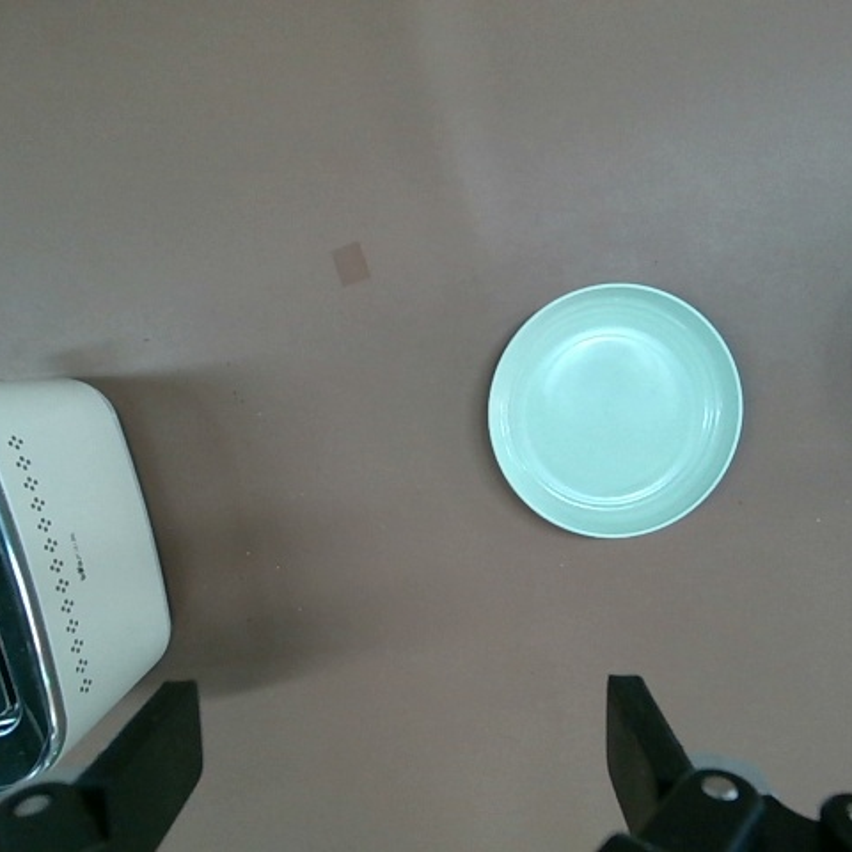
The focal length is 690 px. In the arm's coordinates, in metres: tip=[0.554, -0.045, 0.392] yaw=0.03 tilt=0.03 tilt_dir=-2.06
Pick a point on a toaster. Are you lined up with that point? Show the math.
Toaster: pixel (25, 613)
Where the gripper would land: (446, 454)
Error right in the picture: about -0.238 m
Error up in the picture: about -0.062 m
Picture right, in the arm's axes = (cos(yaw), sin(yaw)) = (cos(0.03), sin(0.03)) = (1.000, 0.030)
Picture up, in the arm's axes = (-sin(yaw), cos(yaw)) = (-0.030, 1.000)
Move = error right * picture right + error up * picture up = -0.238 * (1.000, 0.030) + (-0.062) * (-0.030, 1.000) = (-0.236, -0.069) m
Target = tip + move = (0.554, -0.045) + (-0.236, -0.069) = (0.318, -0.114) m
Length of the move = sqrt((-0.236)^2 + (-0.069)^2) = 0.246 m
Lined up (within 0.02 m)? 0.246 >= 0.02, so no
